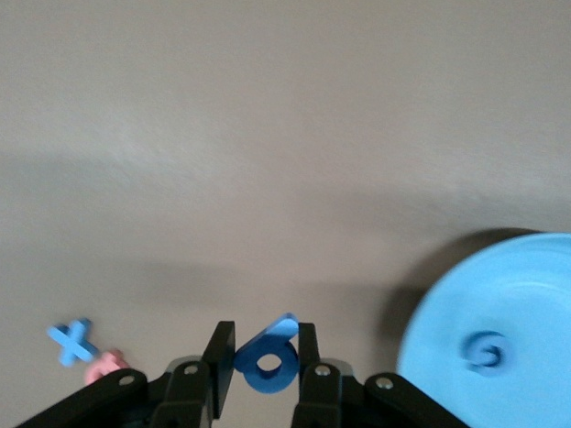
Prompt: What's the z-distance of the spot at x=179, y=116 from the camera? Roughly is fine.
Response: 259mm

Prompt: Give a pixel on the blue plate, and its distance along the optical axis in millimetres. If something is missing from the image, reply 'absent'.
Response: x=532, y=298, 252mm

